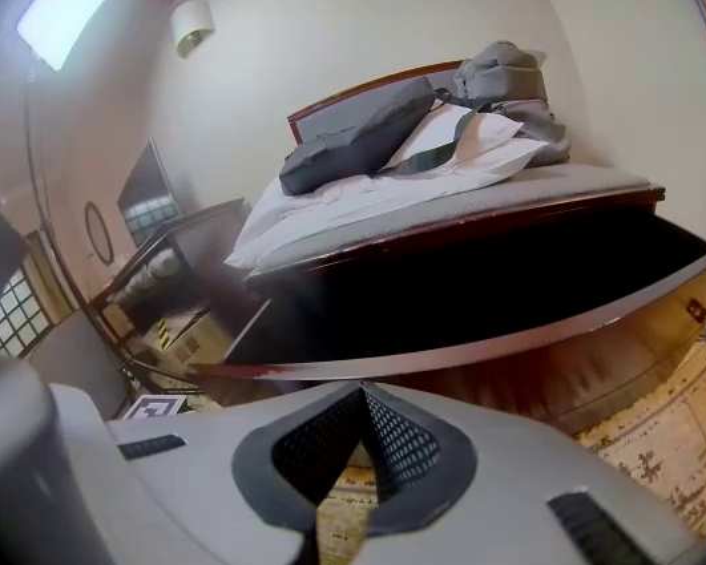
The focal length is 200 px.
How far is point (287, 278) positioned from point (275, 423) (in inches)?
11.98

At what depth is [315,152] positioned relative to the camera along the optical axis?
0.41m

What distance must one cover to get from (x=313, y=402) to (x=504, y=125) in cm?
49.8

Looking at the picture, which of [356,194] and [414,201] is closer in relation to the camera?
[414,201]

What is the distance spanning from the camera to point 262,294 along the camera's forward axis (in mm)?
377

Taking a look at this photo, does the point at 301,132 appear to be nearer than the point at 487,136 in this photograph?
No

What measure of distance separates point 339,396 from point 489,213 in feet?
0.97

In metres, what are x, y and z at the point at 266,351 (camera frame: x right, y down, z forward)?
(-0.152, 0.122, 0.328)

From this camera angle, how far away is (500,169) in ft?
0.94

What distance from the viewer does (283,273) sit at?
0.35 metres

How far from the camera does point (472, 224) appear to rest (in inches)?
9.74

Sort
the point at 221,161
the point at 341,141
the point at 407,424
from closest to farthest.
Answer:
the point at 407,424 → the point at 341,141 → the point at 221,161

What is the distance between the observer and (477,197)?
28.6 cm

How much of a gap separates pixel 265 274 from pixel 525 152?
0.52 meters

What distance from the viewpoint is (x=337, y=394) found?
92 millimetres

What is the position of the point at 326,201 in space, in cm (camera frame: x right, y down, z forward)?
(-6.5, -19.6, 46.2)

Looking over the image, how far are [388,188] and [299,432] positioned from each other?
0.44 metres

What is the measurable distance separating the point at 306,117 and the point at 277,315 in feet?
2.52

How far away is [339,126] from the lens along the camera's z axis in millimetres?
646

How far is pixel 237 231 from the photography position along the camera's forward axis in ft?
2.87

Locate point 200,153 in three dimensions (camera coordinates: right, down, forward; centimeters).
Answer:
(-81.9, -68.5, 81.2)

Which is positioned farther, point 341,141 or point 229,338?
point 229,338

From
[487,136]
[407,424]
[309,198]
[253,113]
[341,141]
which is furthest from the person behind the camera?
[253,113]
